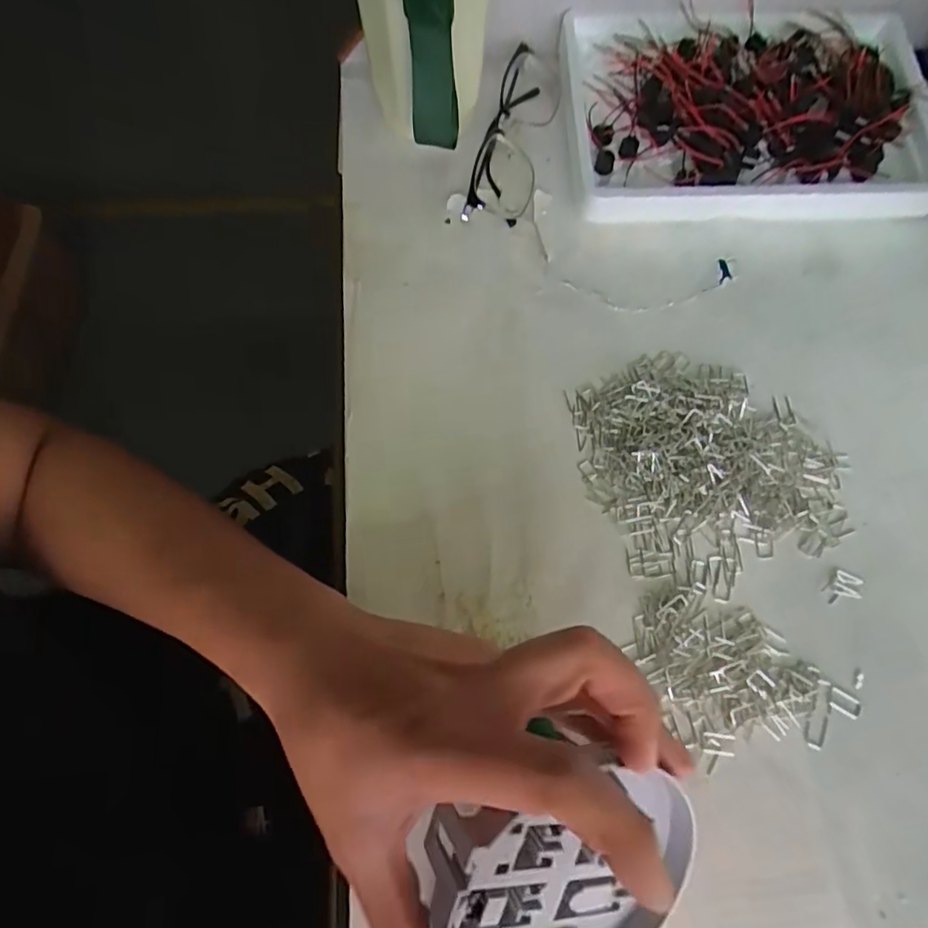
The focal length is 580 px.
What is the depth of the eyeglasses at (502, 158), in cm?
38.7
